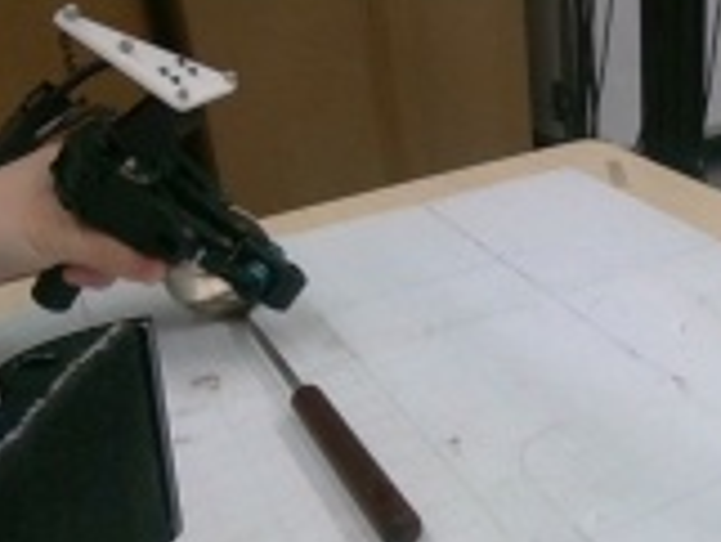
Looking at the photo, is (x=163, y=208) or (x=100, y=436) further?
(x=163, y=208)

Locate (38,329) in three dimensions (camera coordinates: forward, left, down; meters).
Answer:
(0.652, 0.200, 0.038)

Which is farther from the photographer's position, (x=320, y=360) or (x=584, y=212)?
(x=584, y=212)

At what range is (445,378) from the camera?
0.51 metres

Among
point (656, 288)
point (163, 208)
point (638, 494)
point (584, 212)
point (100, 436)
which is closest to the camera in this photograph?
point (100, 436)

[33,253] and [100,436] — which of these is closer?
[100,436]

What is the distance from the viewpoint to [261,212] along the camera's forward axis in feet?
6.82

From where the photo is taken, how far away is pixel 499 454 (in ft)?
1.45

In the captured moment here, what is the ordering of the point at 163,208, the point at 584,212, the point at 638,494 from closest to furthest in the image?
1. the point at 638,494
2. the point at 163,208
3. the point at 584,212

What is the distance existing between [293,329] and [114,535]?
1.691ft

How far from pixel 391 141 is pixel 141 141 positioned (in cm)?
167.1

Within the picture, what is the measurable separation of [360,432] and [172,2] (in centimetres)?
162.3

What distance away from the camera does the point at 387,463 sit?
0.45 m

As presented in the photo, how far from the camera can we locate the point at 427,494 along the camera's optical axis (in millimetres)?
423

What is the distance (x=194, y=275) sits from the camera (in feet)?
1.97

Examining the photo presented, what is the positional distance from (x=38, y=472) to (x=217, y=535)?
14.42 inches

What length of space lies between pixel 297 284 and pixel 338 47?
1.57 metres

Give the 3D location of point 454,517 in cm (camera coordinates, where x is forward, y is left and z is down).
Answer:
(40.6, -4.0, 10.4)

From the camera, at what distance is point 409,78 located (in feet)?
7.03

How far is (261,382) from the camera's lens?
1.769 ft

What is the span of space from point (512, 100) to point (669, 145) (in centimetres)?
77.9

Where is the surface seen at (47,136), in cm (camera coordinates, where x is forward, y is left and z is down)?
(57.7, 17.1, -7.4)

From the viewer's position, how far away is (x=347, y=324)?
23.15 inches
